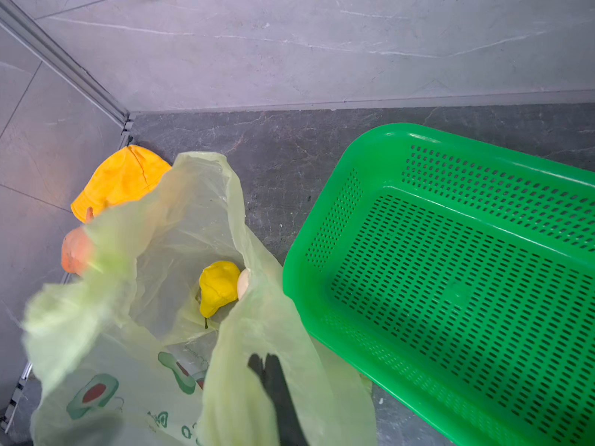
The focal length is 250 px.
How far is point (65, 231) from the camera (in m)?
0.617
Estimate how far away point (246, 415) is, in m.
0.065
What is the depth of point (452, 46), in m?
0.339
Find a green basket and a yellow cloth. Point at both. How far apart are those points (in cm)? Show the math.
Green basket: at (460, 268), depth ~ 32.8 cm
Yellow cloth: at (128, 174), depth ~ 55.0 cm
Gap across the image ~ 58.2 cm
Depth gap = 55.0 - 32.8 = 22.2 cm
Straight-line distance = sqrt(gap across the image**2 + depth gap**2) = sqrt(58.2**2 + 22.2**2) = 62.3 cm
